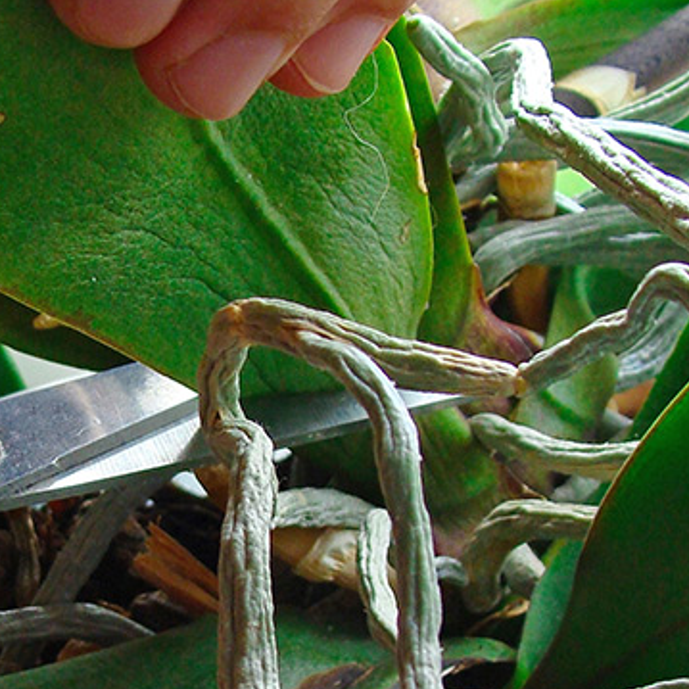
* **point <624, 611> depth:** 27.7 cm
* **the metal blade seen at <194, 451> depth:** 29.2 cm
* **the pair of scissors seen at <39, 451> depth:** 28.7 cm
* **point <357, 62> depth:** 27.4 cm
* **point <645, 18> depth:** 35.6 cm
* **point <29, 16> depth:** 25.0 cm
